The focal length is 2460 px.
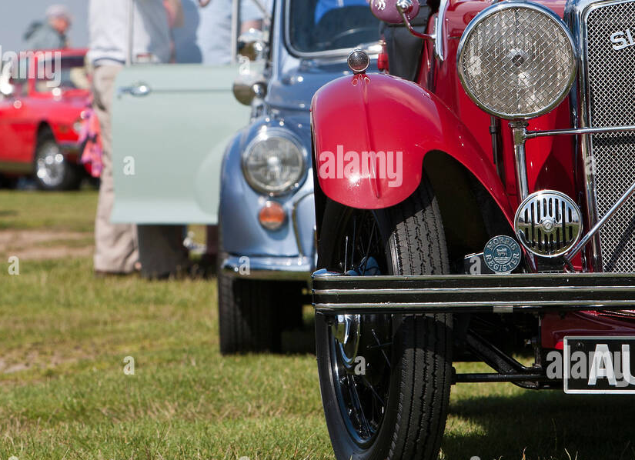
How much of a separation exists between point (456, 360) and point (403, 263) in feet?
2.05

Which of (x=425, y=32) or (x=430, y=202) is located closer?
(x=430, y=202)

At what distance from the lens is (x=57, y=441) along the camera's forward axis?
8.02 m

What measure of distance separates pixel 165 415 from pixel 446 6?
2.01 m

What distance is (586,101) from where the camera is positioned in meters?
6.62

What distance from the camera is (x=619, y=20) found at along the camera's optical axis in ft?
21.5

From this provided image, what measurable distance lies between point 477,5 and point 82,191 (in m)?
30.3

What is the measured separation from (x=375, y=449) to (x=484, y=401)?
275 cm

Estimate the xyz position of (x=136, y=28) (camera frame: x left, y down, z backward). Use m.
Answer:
(1.16, -1.29, -15.80)

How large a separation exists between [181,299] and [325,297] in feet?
27.7

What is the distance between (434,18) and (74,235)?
1599 cm

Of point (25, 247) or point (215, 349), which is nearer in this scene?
point (215, 349)

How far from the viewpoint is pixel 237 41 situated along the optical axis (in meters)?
12.0

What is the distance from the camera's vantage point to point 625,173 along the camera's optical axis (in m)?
6.63

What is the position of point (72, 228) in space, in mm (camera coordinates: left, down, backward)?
(2524, -20, -25456)

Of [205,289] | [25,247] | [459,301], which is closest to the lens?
[459,301]

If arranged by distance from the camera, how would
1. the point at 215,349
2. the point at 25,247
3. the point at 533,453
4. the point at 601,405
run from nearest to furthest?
the point at 533,453 < the point at 601,405 < the point at 215,349 < the point at 25,247

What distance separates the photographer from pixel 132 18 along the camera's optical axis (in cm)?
1550

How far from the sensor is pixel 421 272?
6404 millimetres

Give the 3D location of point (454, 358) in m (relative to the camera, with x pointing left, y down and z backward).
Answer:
(-0.38, 0.36, -6.83)

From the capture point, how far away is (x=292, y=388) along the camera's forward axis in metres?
9.54

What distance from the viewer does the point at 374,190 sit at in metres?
6.54

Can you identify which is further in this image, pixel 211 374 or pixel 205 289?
pixel 205 289
